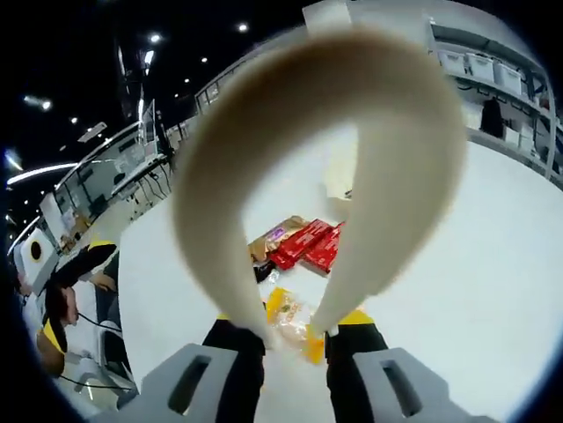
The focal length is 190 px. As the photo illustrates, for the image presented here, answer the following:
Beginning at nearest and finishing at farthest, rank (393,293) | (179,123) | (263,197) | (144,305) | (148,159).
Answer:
(393,293), (144,305), (263,197), (148,159), (179,123)

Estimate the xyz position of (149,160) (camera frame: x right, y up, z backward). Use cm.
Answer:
(-58.3, 24.0, -56.3)

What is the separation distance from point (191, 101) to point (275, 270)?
2823 millimetres

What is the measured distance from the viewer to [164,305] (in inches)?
7.44

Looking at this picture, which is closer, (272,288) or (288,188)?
(272,288)

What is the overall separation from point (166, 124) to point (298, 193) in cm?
282.9

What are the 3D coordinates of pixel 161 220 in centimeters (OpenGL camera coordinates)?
(-33.6, -0.3, -39.3)

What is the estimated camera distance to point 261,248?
8.92 inches

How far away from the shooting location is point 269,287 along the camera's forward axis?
0.20 m

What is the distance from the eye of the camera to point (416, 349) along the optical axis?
104mm

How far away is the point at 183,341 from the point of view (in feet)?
0.48

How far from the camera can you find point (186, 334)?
0.15 m

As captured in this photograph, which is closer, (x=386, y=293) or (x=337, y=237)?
(x=386, y=293)

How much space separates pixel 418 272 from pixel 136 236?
0.58 m

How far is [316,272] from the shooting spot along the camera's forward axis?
202 millimetres

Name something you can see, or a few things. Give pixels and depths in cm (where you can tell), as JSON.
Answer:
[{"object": "clear yellow food packet", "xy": [283, 310]}, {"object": "red packets", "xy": [306, 243], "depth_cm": 22.2}]

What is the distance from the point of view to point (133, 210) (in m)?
2.54

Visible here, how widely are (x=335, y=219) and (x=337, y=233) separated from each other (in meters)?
0.05
